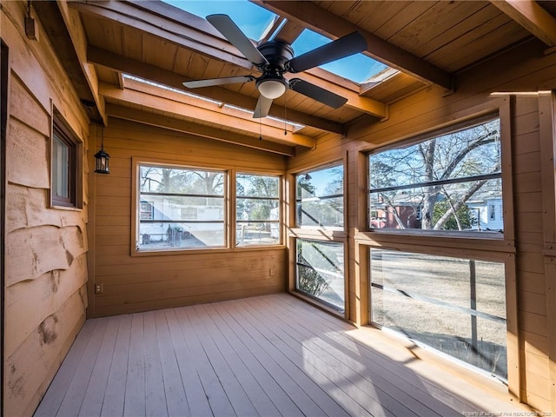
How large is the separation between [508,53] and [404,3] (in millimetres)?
979

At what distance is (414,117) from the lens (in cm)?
271

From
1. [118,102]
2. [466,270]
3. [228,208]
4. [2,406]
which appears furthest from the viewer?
[228,208]

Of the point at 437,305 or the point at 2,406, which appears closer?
the point at 2,406

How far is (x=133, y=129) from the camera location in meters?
3.84

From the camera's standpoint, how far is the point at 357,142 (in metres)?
3.41

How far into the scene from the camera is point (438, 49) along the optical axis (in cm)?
210

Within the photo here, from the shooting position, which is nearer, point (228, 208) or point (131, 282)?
point (131, 282)

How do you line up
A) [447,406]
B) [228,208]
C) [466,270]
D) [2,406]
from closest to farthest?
1. [2,406]
2. [447,406]
3. [466,270]
4. [228,208]

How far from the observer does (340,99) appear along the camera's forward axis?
85.1 inches

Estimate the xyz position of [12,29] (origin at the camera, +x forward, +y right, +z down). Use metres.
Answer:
(1.49, -1.43, -0.97)

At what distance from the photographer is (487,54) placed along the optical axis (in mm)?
2104

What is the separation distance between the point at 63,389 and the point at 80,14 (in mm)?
2791

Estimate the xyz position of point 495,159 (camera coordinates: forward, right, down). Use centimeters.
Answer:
(216, 170, -38)

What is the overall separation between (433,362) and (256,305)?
237 centimetres

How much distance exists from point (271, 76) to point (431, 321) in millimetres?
2588

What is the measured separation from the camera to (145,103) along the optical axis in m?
3.20

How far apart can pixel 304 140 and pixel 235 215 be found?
5.30ft

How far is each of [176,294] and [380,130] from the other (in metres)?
3.49

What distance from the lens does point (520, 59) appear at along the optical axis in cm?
198

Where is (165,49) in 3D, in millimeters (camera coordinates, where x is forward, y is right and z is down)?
(2338, -951, -1340)

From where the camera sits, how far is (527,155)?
75.8 inches

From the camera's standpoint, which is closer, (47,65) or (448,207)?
(47,65)
